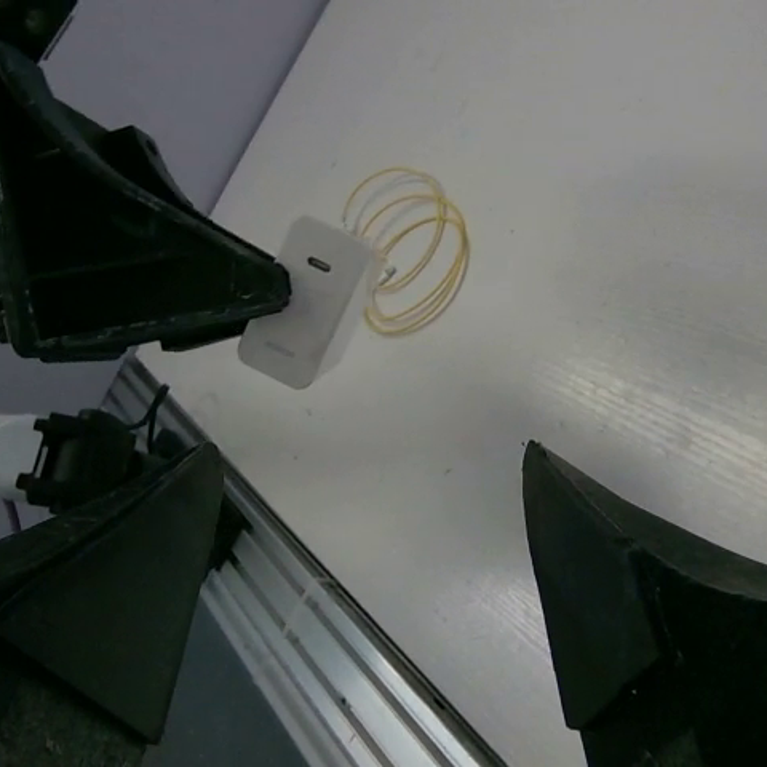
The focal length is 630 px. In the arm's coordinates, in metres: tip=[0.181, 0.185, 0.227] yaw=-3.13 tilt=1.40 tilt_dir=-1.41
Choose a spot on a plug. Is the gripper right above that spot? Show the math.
Plug: pixel (312, 302)
Going straight down, the gripper lands at: (697, 579)
Offset right in the image ~ -0.040 m
Offset up in the image ~ 0.068 m
Image right, in the arm's axes = (cos(yaw), sin(yaw)) = (cos(-3.13), sin(-3.13)) = (-1.000, -0.012)
Image up, in the arm's axes = (-sin(yaw), cos(yaw)) = (0.012, -1.000)
Move = offset right * image right + offset up * image up = -0.040 * (-1.000, -0.012) + 0.068 * (0.012, -1.000) = (0.041, -0.068) m
Goal = tip + move = (0.181, 0.185) + (0.041, -0.068) = (0.222, 0.117) m
Distance to move = sqrt(0.041**2 + (-0.068)**2) = 0.079 m
Lined up (within 0.02 m)? 0.079 >= 0.02, so no
